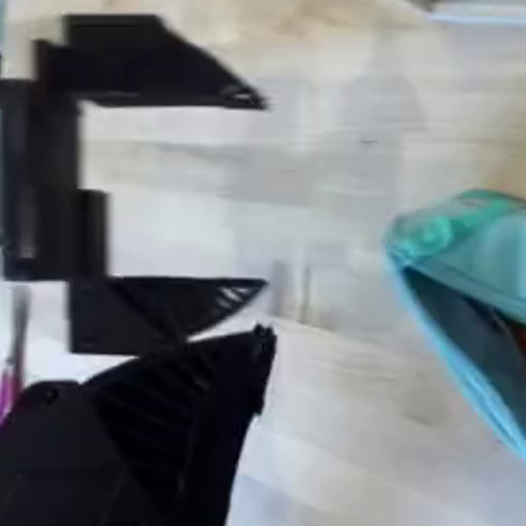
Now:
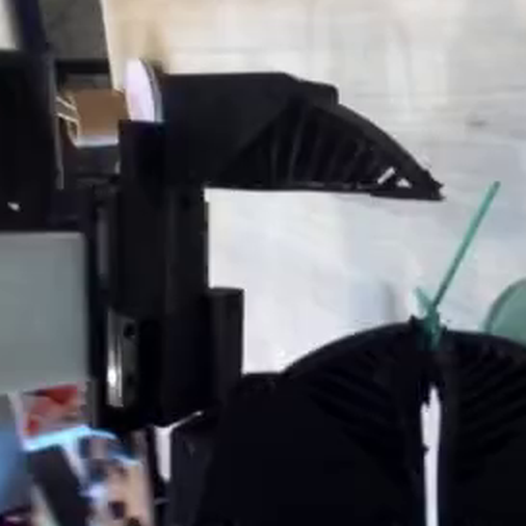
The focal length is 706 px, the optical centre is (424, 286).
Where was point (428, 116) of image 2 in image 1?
[330, 138]
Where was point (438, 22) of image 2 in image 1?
[347, 78]
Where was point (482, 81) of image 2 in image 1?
[376, 116]
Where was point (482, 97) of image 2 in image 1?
[375, 125]
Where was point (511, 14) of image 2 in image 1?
[400, 76]
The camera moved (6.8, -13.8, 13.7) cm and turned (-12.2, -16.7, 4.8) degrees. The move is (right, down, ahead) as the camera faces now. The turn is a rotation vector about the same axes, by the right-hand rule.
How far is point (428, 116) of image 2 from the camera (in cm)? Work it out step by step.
Match in image 1: (330, 138)
Lens distortion: small
With the camera's turn undone = (330, 138) rotated by (12.2, 16.7, -4.8) degrees = (519, -30)
Shift in y = -30 - 116 = -146 px
Pixels from centre = -30 - 286 = -316 px
Depth = (focal length * move down - pixels from centre * move ahead) / shift = (706 * (-13.8) - (-316) * 13.7) / (-146) = (-9742.8 - (-4329.2)) / (-146) = -5413.6 / (-146) = 37.1 cm
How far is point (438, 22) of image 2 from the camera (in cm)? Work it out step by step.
Match in image 1: (347, 78)
Lens distortion: small
With the camera's turn undone = (347, 78) rotated by (12.2, 16.7, -4.8) degrees = (532, -103)
Shift in y = -103 - 22 = -125 px
Pixels from centre = -103 - 286 = -389 px
Depth = (focal length * move down - pixels from centre * move ahead) / shift = (706 * (-13.8) - (-389) * 13.7) / (-125) = (-9742.8 - (-5329.3)) / (-125) = -4413.5 / (-125) = 35.3 cm
